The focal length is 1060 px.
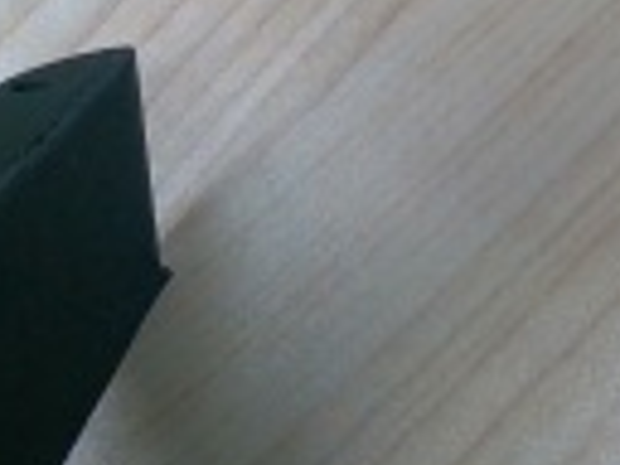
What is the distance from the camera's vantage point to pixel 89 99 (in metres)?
0.084

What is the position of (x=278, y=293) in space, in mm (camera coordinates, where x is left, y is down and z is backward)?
(3, 6, -105)

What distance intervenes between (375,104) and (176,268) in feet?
0.085

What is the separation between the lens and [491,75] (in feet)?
0.359

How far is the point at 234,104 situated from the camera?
0.112 m

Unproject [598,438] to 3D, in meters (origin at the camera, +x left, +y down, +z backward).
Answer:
(-0.026, 0.019, -0.096)

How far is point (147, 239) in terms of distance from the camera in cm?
10.5

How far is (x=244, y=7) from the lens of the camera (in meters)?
0.116

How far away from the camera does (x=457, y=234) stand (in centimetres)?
10.4

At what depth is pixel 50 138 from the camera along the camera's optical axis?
0.079 meters

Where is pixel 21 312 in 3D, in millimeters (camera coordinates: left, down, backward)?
(19, 5, -75)

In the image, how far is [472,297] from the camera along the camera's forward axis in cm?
10.2

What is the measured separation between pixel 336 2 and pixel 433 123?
18 mm

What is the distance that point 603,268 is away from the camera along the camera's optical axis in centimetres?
10.1
